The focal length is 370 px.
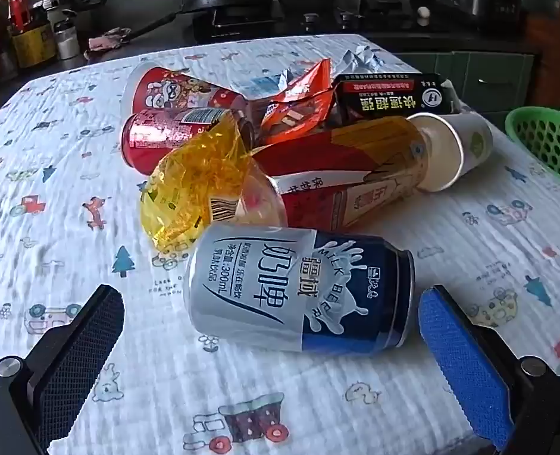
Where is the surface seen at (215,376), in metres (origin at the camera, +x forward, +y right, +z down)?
(0.194, -0.035, 0.085)

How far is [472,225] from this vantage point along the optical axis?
0.28 m

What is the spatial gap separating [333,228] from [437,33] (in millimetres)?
932

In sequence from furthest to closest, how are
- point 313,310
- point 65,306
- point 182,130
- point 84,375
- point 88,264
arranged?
point 182,130
point 88,264
point 65,306
point 313,310
point 84,375

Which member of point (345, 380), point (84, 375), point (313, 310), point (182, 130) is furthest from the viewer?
point (182, 130)

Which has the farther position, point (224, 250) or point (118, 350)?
point (118, 350)

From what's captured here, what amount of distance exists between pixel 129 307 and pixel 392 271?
169 mm

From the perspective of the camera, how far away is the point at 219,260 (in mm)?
176

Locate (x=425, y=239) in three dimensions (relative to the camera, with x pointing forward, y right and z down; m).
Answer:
(0.267, 0.111, 0.011)

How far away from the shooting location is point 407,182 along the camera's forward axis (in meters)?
0.27

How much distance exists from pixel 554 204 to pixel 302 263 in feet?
0.94

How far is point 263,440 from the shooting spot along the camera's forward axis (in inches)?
6.53

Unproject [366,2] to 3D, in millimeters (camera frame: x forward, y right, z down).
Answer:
(945, 272, -679)

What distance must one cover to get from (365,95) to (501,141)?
0.686 feet

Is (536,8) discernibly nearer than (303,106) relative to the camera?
No

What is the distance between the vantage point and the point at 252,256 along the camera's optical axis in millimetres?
176

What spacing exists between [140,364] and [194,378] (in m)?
0.04

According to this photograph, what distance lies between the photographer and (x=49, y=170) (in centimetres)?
36.0

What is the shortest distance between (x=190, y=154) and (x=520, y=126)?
54.1cm

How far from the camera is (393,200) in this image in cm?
28.1

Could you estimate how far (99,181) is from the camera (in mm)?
340

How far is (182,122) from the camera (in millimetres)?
287
